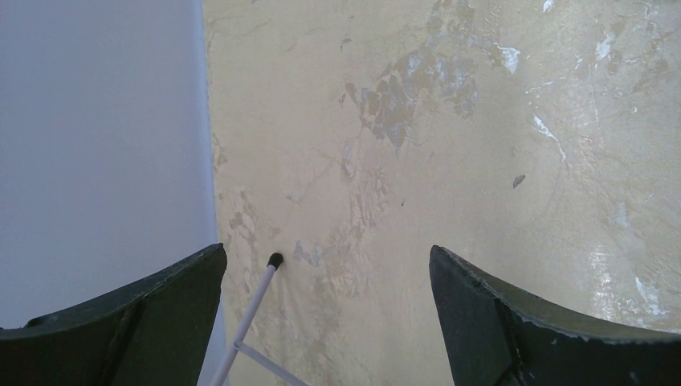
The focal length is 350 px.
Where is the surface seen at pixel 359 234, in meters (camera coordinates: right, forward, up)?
(0.017, 0.440, -0.049)

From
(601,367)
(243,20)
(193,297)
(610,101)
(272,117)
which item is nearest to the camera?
(601,367)

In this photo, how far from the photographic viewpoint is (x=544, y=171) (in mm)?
297

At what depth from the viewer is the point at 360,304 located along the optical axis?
444 millimetres

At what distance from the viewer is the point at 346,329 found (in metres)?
0.464

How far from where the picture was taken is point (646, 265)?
25.6cm

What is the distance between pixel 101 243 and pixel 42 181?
127 millimetres

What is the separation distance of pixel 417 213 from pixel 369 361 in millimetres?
206

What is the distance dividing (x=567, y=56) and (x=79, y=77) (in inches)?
27.04

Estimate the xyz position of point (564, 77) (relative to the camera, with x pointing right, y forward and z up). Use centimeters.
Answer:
(18.1, 28.4, 9.8)

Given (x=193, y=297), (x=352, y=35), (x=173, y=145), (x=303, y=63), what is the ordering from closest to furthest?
1. (x=193, y=297)
2. (x=352, y=35)
3. (x=303, y=63)
4. (x=173, y=145)

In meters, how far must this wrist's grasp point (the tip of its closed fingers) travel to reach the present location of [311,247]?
0.358

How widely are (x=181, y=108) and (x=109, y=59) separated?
13.8 cm

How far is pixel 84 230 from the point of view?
0.560m

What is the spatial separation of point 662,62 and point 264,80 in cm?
48.2

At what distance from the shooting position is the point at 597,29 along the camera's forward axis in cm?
26.8

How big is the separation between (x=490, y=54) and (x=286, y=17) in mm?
323

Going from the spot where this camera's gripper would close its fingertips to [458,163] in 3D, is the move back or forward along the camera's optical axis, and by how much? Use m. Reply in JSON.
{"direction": "forward", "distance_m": 0.200}

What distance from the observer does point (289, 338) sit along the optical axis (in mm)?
548

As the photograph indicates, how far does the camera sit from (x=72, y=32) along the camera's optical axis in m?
0.558

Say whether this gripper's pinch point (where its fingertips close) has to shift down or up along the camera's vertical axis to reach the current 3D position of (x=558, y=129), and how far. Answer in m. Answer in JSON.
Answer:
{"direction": "up", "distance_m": 0.080}

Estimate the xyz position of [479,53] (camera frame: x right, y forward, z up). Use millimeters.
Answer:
(128, 329, 136)

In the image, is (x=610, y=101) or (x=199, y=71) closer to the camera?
(x=610, y=101)

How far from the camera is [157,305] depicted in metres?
0.092

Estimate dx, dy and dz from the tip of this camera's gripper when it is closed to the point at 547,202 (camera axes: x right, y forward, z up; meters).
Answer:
(0.183, 0.149, 0.019)

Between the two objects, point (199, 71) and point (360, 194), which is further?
point (199, 71)

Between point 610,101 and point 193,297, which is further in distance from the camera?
point 610,101
